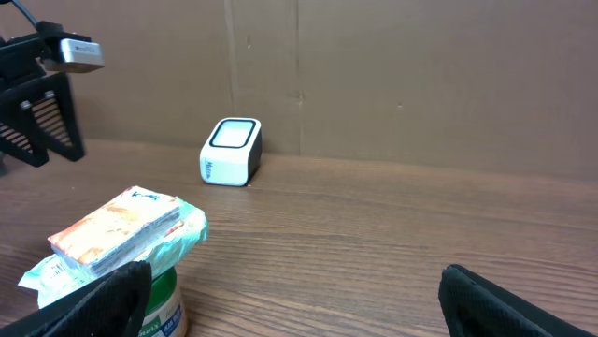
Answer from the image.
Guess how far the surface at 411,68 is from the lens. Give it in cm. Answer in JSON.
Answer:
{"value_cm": 53.0}
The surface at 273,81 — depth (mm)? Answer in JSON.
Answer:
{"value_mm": 607}
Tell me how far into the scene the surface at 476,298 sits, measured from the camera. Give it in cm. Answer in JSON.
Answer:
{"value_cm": 7.5}
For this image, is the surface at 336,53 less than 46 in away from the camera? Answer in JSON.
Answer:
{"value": true}
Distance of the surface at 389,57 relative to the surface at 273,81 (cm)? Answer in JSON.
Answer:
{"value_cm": 22.4}
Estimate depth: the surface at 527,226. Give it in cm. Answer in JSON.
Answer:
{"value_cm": 41.4}
